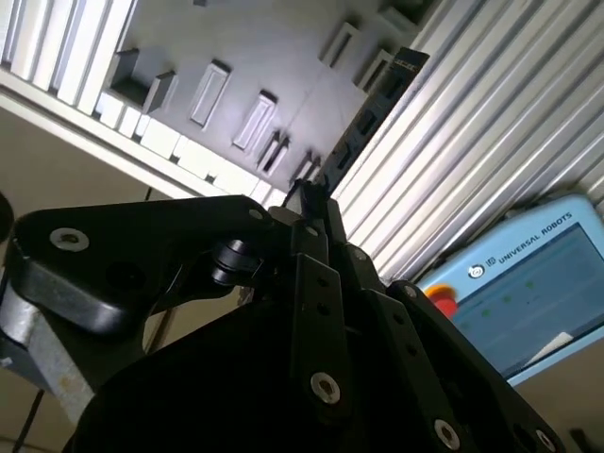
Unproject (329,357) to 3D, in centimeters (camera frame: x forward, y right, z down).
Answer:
(6.9, 0.5, 2.4)

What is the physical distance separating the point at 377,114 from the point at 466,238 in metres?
0.31

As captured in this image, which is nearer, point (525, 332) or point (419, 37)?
point (419, 37)

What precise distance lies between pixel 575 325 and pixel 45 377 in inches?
20.81

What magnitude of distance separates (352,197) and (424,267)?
126 mm

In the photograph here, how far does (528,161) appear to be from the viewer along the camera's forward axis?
370 millimetres

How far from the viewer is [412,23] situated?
27.3 centimetres

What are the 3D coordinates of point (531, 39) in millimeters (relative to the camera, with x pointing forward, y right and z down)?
(316, 197, -160)

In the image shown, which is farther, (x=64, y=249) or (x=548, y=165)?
(x=548, y=165)

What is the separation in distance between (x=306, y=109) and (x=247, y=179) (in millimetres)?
93

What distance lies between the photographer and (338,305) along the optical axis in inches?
3.39

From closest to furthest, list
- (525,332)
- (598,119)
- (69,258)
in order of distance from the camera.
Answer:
(69,258) → (598,119) → (525,332)

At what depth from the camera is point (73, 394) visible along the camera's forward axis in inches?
2.49

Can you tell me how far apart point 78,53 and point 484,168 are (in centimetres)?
39.3

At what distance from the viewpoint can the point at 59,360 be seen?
0.07 meters

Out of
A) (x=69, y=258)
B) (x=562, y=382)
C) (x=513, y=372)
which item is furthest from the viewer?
(x=562, y=382)

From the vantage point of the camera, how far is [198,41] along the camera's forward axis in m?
0.31

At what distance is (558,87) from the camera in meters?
0.34

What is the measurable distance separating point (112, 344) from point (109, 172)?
1.171ft

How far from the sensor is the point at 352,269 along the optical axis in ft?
0.37

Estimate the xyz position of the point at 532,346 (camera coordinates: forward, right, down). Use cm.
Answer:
(45.0, 28.2, 14.8)

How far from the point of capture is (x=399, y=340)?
0.268 feet

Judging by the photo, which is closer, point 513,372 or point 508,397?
point 508,397
